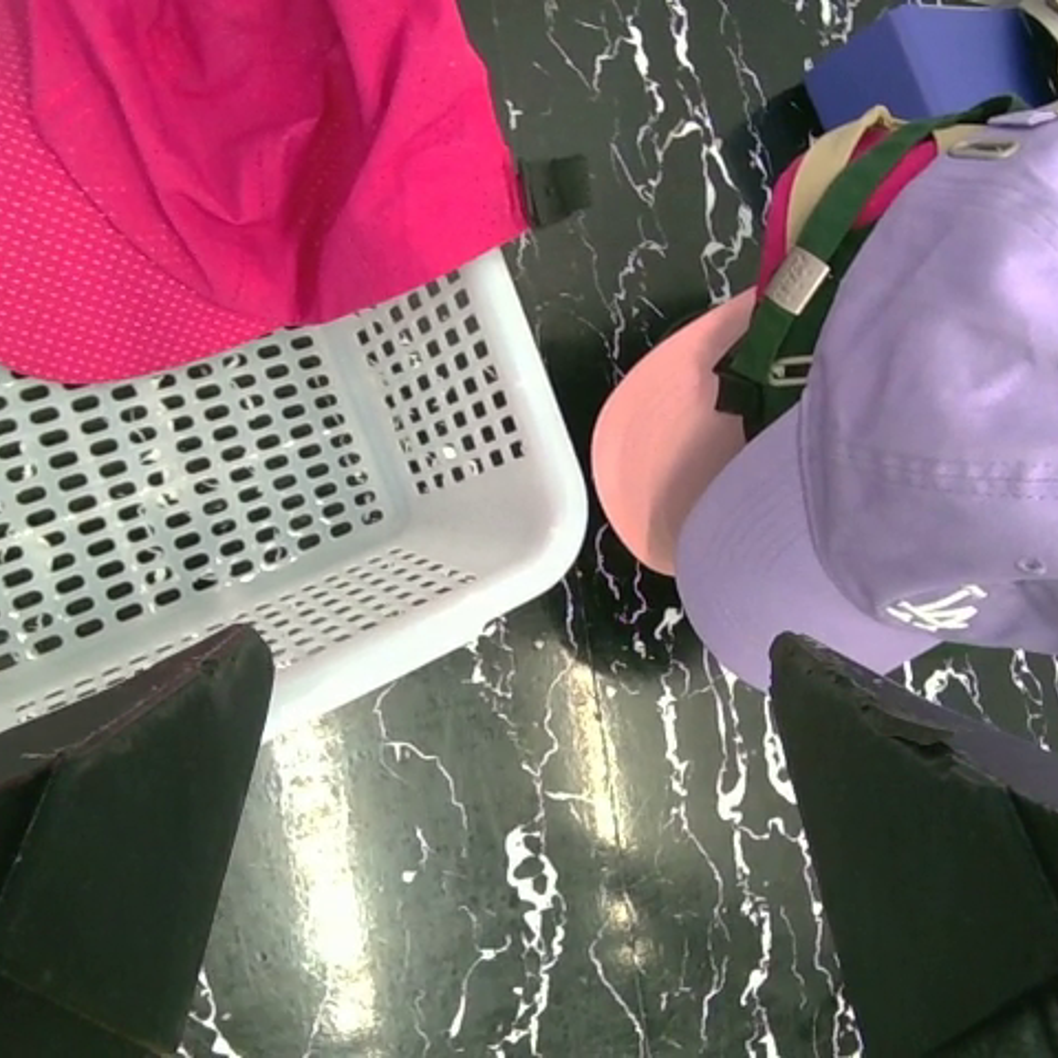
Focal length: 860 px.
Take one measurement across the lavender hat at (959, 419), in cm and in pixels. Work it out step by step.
True size ≈ 17.7 cm
Edges: (936, 161), (980, 643)
Apparent size = sqrt((980 - 936)^2 + (643 - 161)^2) = 484 px
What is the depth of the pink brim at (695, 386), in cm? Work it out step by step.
True size ≈ 12.5 cm
Edges: (615, 530), (749, 292)
Apparent size = sqrt((749 - 615)^2 + (530 - 292)^2) = 273 px
Distance = focal length * true size / apparent size = 860 * 12.5 / 273 = 39.4 cm
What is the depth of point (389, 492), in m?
0.399
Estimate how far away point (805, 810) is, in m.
0.132
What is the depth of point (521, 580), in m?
0.318
